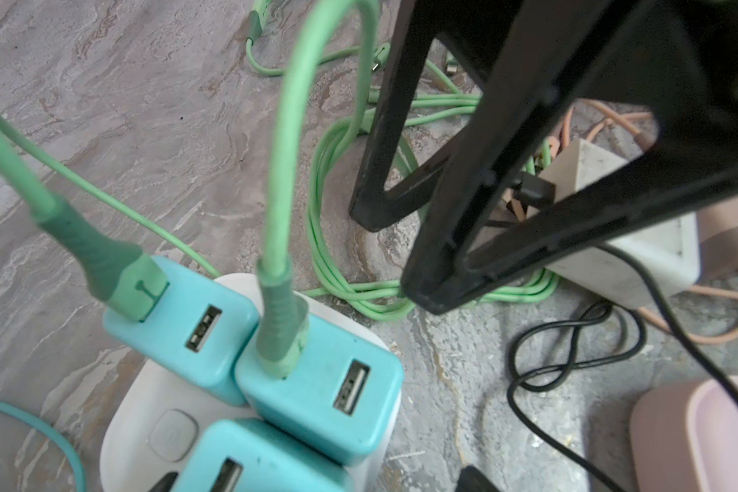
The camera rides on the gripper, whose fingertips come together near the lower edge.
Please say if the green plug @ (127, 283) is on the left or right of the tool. Left.
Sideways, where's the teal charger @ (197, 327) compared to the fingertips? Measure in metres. 0.033 m left.
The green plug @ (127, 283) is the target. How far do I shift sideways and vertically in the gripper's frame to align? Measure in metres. 0.046 m left / 0.053 m up.
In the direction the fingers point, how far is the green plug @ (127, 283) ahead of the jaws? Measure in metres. 0.013 m.
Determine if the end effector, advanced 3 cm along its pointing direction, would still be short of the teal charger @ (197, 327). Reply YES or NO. NO.
